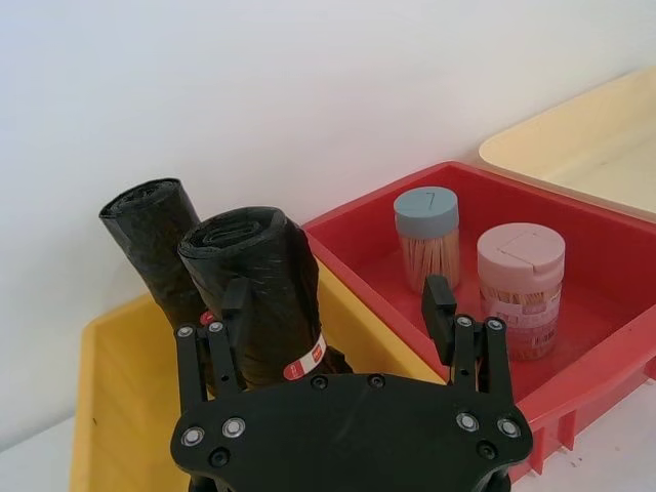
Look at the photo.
**Question:** The garbage bag at pixel column 257, row 288 closer than the yellow bin at pixel column 114, row 411?
**Answer:** yes

**Question:** Work out whether the pink-lidded jar at pixel column 522, row 282 or the red bin at pixel column 574, row 401 is the more distant one.
**Answer:** pink-lidded jar

**Question:** Range to point column 588, row 188, in cm? Digits only.
**Answer:** 44.3

**Question:** Given 100 centimetres, is point column 439, row 158 nearer the camera than that?
**Answer:** yes

**Question:** Is point column 463, row 371 at a shallower depth than the blue-lidded jar at pixel column 427, row 236?
**Answer:** yes

**Question:** Which would the camera see as farther away: point column 74, row 30 or point column 467, row 31?
**Answer:** point column 467, row 31

**Question:** Need depth of point column 278, row 236 from the camera. In cm, please. Digits only.
**Answer:** 16.4

**Question:** Determine the distance from point column 463, row 371 to point column 467, row 31. In cm, please. Digits only.
**Answer:** 34.5

